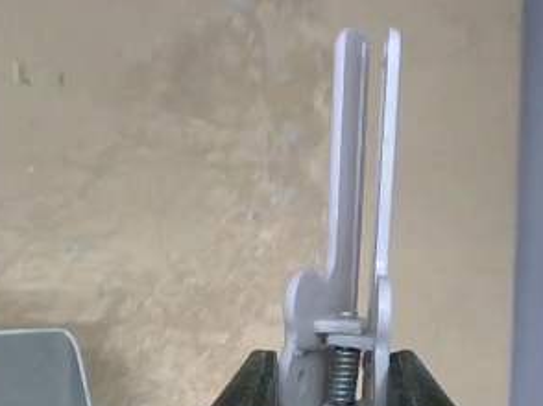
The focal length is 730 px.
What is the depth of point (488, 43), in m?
0.379
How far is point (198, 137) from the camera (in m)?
0.324
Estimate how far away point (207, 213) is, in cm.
32.5
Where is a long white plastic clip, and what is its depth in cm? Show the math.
Location: (331, 338)
Edges: (284, 343), (389, 348)
Span in pixels = sqrt((389 - 284)**2 + (348 - 343)**2) = 105 px
True span ~ 2.2 cm
Depth = focal length * true span / span in pixels = 730 * 2.2 / 105 = 15.3 cm
